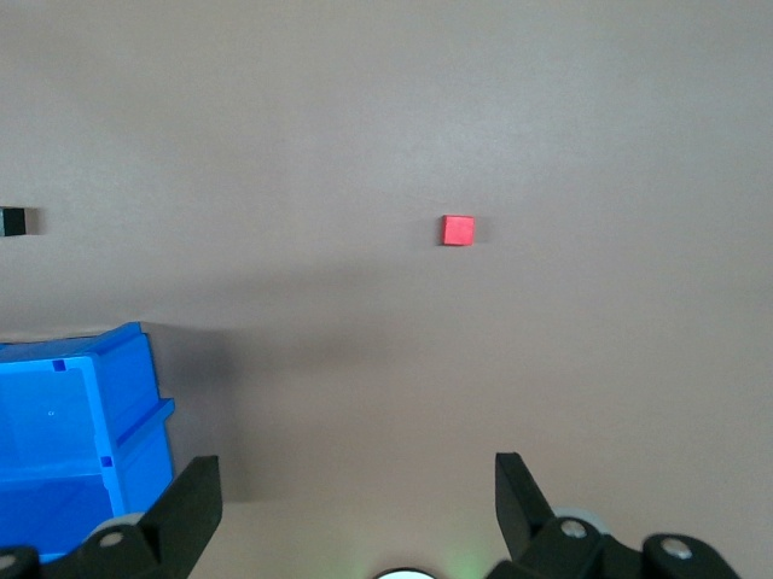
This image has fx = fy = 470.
Operator: How far left or right of the fingertips is the small bright red cube? In mm, please.
Robot: 99 to the right
Operator: Determine if the end effector, advanced 900 millimeters along its pointing direction, would still be short of the small bright red cube. Write 1 for yes and 0 for no.
Robot: 0
